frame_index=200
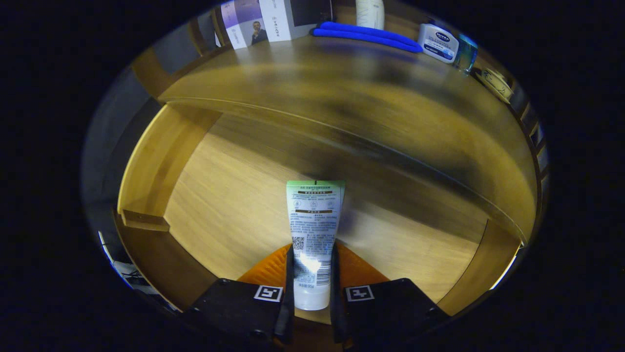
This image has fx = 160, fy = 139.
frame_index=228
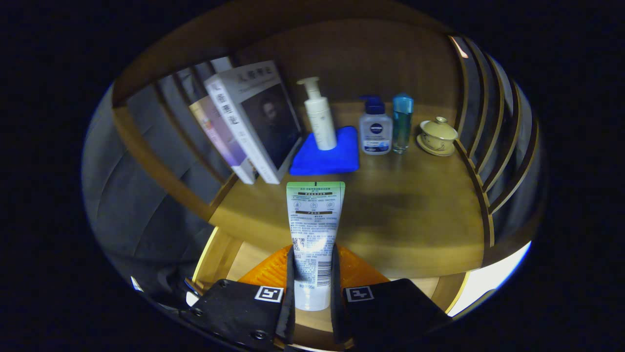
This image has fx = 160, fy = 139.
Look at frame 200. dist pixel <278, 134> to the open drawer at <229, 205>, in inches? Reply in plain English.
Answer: A string stretched from pixel <278, 134> to the open drawer at <229, 205> would measure 4.9 inches.
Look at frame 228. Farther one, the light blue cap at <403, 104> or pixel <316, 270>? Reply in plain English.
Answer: Measured from the camera, the farther of the light blue cap at <403, 104> and pixel <316, 270> is the light blue cap at <403, 104>.
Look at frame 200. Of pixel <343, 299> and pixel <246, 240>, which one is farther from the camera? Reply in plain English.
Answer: As for pixel <246, 240> and pixel <343, 299>, the farther away is pixel <246, 240>.
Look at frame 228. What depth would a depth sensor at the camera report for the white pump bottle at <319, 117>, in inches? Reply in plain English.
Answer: From the lens, the white pump bottle at <319, 117> is about 10.9 inches away.
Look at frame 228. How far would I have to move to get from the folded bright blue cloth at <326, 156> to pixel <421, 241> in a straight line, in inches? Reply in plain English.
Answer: The Euclidean distance from the folded bright blue cloth at <326, 156> to pixel <421, 241> measures 9.6 inches.
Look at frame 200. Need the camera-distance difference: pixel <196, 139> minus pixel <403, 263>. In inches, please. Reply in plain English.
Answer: With pixel <403, 263> set to zero depth, pixel <196, 139> sits at 1.8 inches.
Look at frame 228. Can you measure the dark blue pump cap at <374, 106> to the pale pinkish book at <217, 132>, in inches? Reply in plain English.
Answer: Measured point to point, the dark blue pump cap at <374, 106> and the pale pinkish book at <217, 132> are 10.9 inches apart.
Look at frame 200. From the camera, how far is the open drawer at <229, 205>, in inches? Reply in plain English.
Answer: The distance between the camera and the open drawer at <229, 205> comes out to 7.0 inches.
